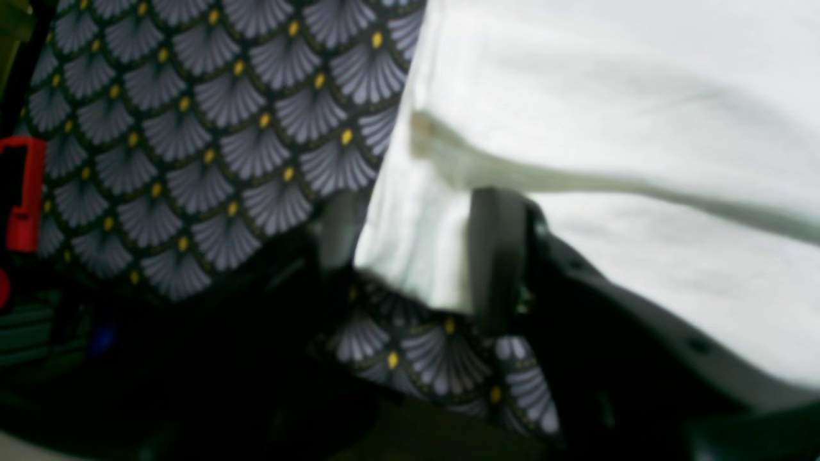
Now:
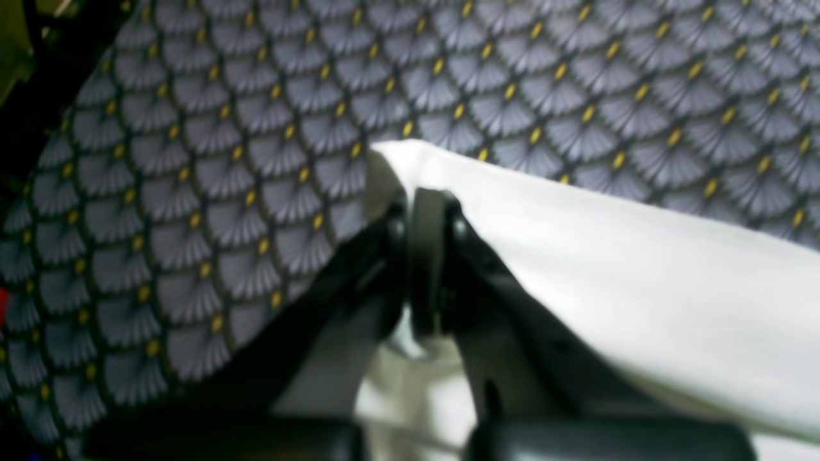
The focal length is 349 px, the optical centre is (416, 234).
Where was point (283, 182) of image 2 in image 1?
out of view
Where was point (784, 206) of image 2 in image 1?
out of view
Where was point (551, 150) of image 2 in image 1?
out of view
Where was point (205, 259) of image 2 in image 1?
[242, 56]
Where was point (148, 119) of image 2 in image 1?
out of view
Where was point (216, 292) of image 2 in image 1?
[260, 85]
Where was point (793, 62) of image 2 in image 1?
out of view
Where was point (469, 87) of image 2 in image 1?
out of view
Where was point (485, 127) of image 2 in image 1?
out of view
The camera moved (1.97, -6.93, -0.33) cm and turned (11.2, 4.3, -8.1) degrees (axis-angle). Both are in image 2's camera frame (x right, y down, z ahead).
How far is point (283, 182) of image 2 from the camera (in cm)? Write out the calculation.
Match in image 1: out of view, so can't triangulate
Depth ~ 16.8 cm
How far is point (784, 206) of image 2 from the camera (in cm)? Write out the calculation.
Match in image 1: out of view, so can't triangulate
Depth ~ 14.3 cm
